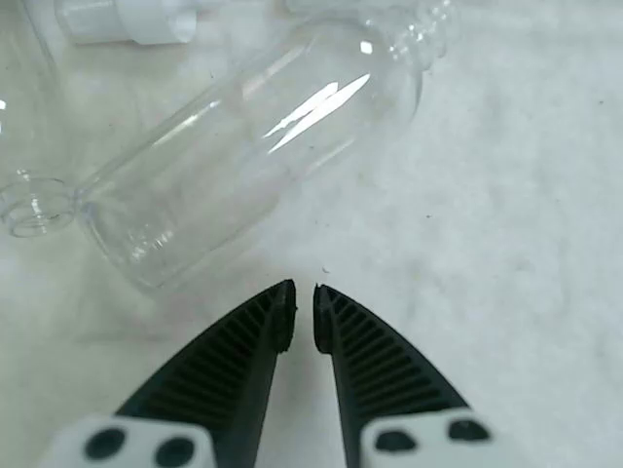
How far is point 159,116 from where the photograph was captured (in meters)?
0.191

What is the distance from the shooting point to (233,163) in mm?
183

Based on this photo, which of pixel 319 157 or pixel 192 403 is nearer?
pixel 192 403

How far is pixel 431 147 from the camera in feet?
0.631

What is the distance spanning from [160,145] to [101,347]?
8.7 cm

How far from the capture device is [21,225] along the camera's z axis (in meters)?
0.185

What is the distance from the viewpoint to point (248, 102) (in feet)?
0.615

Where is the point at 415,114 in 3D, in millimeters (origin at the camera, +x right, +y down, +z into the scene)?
(42, -53, 194)

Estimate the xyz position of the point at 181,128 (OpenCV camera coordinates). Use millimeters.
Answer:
(-59, -45, 188)

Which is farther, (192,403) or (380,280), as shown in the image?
(380,280)

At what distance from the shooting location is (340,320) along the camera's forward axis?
120mm

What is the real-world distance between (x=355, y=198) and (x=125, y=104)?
0.108 m

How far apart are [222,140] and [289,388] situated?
0.347 ft

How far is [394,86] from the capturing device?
0.626 feet

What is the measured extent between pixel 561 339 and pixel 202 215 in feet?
0.512

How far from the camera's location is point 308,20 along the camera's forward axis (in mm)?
194

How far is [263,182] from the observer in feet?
0.610

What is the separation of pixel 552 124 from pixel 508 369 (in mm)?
106

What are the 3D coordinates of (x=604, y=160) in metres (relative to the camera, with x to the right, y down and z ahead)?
(0.122, -0.032, 0.189)

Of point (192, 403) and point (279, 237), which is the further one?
point (279, 237)

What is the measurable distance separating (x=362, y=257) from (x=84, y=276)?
0.384 feet
